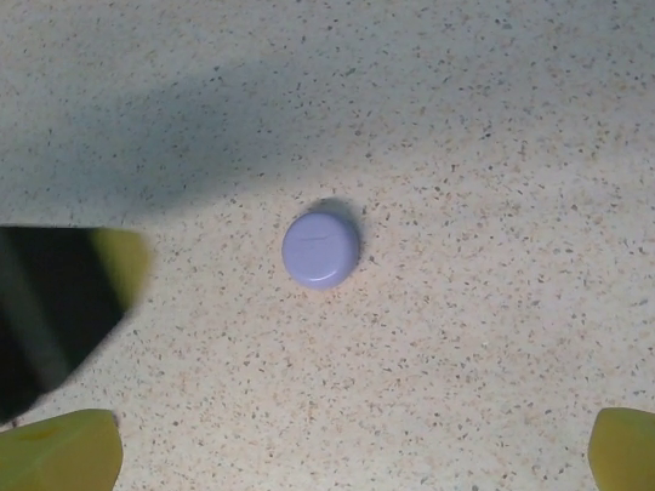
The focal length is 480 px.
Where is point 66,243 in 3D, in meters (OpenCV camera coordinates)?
(-0.091, -0.001, 0.169)

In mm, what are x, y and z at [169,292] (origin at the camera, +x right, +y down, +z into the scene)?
(-116, 35, 351)

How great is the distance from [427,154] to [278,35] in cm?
14.7

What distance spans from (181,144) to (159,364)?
0.164 metres

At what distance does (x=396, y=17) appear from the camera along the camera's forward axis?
316mm

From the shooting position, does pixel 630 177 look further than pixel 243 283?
No

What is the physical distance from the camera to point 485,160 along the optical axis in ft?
0.922

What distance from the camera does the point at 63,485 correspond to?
0.256ft

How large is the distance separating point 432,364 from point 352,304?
2.39 inches

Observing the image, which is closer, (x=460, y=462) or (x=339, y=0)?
(x=460, y=462)

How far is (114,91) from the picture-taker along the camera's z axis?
399 mm

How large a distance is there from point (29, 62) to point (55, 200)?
0.141 meters

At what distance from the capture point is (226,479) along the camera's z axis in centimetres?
31.2

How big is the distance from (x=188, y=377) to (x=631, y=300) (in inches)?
11.08

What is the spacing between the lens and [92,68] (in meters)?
0.413

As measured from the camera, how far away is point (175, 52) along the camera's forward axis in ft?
1.252

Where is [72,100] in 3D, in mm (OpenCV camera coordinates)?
(-219, -125, 416)

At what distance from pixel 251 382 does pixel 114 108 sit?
0.826 ft

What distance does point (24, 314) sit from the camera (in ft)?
0.524

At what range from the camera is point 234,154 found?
0.347 m
